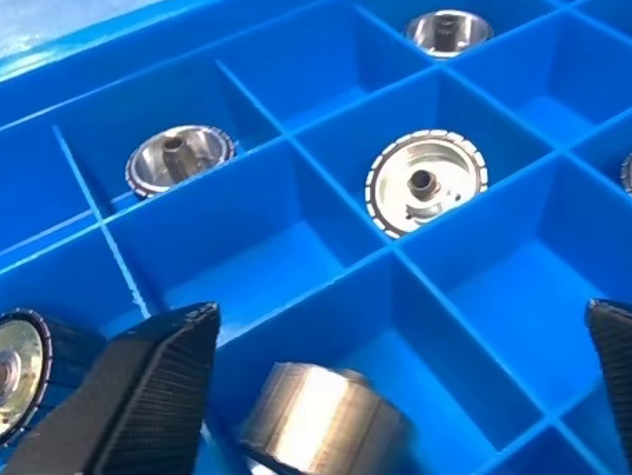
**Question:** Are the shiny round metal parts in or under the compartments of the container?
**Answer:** In

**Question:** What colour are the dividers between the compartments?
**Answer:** Bright blue

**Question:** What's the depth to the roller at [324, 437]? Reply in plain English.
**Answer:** Maybe 0.11 m.

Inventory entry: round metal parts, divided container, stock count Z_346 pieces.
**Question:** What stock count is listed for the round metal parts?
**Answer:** The listed stock count is Z_346 pieces.

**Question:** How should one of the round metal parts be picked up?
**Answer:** Grip it gently by its sides and lift it straight out without knocking the dividers.

